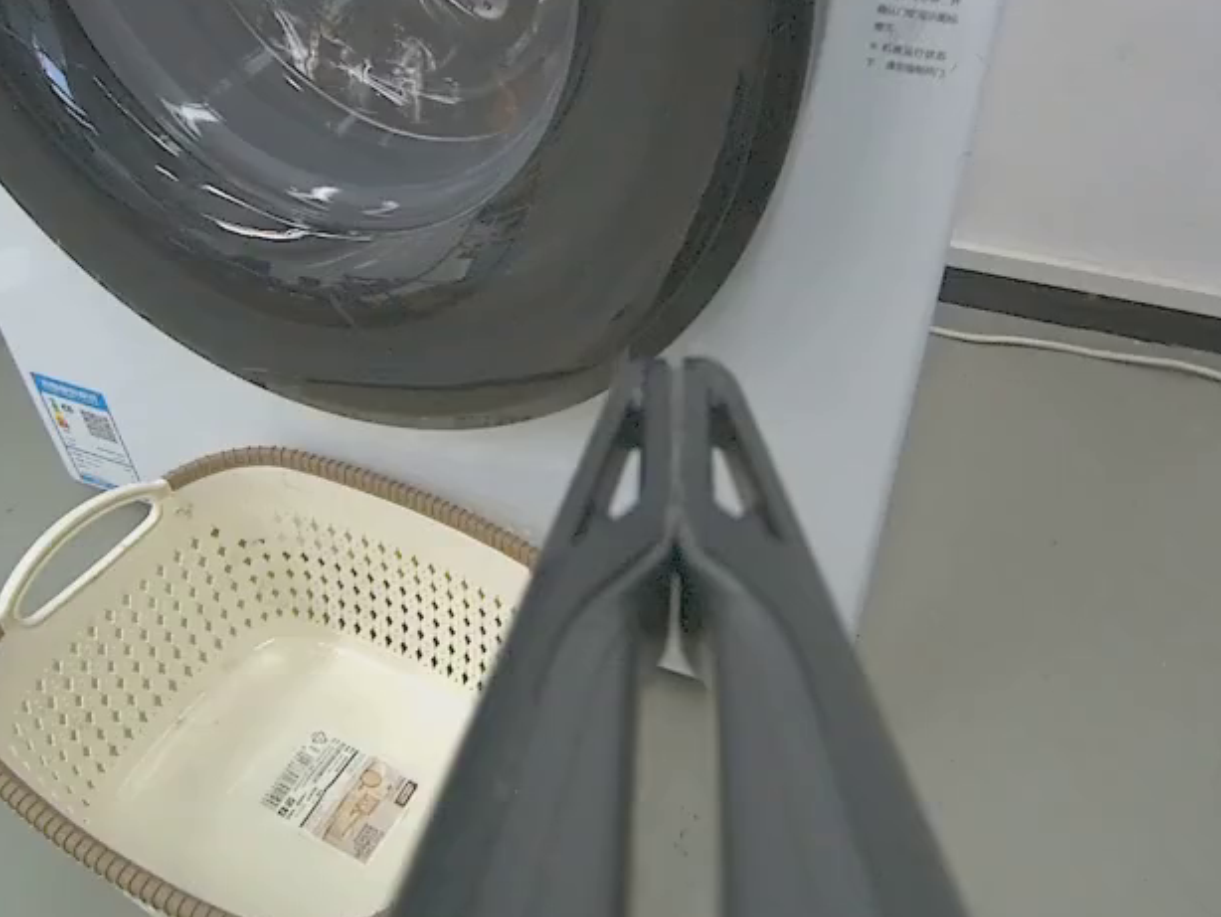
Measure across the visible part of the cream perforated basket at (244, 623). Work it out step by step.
Actual size ≈ 26.3 cm
Opposite edges: (128, 893), (315, 458)
Apparent size = √((315 − 128)² + (893 − 458)²) = 473 px
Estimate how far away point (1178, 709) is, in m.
0.661
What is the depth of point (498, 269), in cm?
44.8
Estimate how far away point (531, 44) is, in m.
0.449
